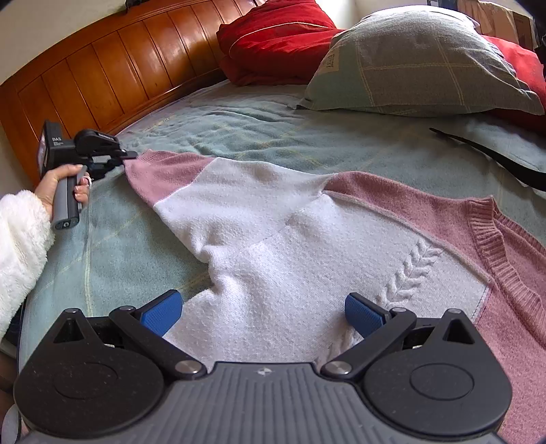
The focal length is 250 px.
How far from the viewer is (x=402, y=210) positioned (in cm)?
19.0

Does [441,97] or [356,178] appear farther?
[441,97]

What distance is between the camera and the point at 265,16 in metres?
0.695

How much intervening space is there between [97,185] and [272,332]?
49.9 centimetres

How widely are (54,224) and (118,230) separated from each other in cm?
10.0

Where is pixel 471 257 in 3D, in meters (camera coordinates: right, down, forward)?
(0.151, 0.016, 0.139)

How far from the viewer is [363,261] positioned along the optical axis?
169 millimetres

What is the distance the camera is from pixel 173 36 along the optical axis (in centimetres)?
83.8

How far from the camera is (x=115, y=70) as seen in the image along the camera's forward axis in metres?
0.761

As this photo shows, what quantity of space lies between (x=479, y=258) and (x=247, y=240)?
7.40 inches

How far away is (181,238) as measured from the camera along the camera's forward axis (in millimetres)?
235

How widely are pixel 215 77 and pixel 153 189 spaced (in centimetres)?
99.5

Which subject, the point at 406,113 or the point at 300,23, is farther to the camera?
the point at 300,23

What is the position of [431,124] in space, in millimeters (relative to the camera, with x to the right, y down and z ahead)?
(258, -170, 302)

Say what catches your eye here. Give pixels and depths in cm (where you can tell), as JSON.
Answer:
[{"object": "cuff", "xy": [136, 163], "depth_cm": 41.4}, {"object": "sweater", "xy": [307, 245], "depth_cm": 19.2}, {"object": "fluffy white sleeve", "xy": [20, 245]}]

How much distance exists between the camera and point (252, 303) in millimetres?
167

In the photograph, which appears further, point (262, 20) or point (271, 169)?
point (262, 20)

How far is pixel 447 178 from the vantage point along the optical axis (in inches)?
8.44
